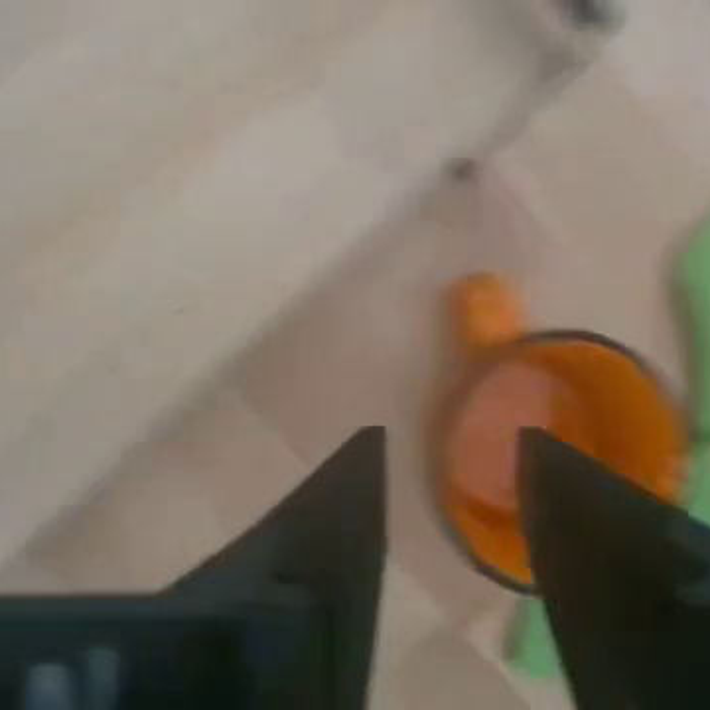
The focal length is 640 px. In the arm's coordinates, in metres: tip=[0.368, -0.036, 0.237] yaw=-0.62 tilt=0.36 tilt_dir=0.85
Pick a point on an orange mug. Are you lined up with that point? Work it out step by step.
Orange mug: pixel (610, 415)
Going straight down, the gripper lands at: (404, 391)
Gap right in the image ≈ 0.106 m
Gap up in the image ≈ -0.010 m
Image right, in the arm's axes = (cos(yaw), sin(yaw)) = (cos(-0.62), sin(-0.62)) = (0.814, -0.581)
Image up, in the arm's axes = (-sin(yaw), cos(yaw)) = (0.581, 0.814)
Move = gap right · image right + gap up · image up = 0.106 · (0.814, -0.581) + (-0.010) · (0.581, 0.814) = (0.080, -0.070) m
Goal = tip + move = (0.368, -0.036) + (0.080, -0.070) = (0.448, -0.106) m
Distance to move = √(0.080² + (-0.070)²) = 0.106 m
Lined up (within 0.02 m)? 0.106 ≥ 0.02, so no
